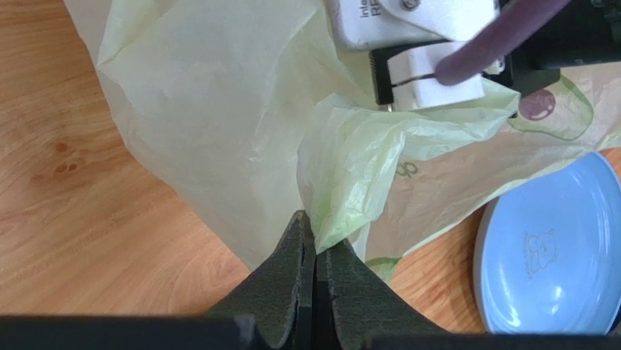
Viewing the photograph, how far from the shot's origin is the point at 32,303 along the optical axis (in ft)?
0.857

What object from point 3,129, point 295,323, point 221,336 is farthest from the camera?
point 3,129

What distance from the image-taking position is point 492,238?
16.07 inches

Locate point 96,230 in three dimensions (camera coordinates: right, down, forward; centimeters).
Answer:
(-11.4, 2.9, 27.4)

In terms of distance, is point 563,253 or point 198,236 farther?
point 563,253

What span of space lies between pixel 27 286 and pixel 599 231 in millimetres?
473

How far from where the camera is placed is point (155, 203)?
0.288 m

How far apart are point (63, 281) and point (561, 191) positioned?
40.3cm

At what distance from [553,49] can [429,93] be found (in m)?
0.085

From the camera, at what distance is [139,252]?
0.937 ft

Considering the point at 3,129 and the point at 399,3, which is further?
the point at 3,129

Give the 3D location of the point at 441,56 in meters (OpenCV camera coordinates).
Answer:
(0.035, -0.031, 0.133)

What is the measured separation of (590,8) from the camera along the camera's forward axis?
0.173 meters

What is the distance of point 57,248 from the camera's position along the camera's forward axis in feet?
0.870

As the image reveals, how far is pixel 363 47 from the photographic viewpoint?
13.6 cm

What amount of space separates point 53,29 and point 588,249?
477 mm

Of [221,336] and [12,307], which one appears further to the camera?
[12,307]

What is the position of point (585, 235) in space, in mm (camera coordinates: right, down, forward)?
(262, 57, 479)

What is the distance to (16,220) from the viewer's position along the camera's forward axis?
255 mm

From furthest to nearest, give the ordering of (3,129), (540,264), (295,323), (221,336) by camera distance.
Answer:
(540,264) > (3,129) > (295,323) > (221,336)

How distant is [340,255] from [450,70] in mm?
55

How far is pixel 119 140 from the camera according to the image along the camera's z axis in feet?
0.905

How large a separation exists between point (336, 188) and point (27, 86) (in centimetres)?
20.3
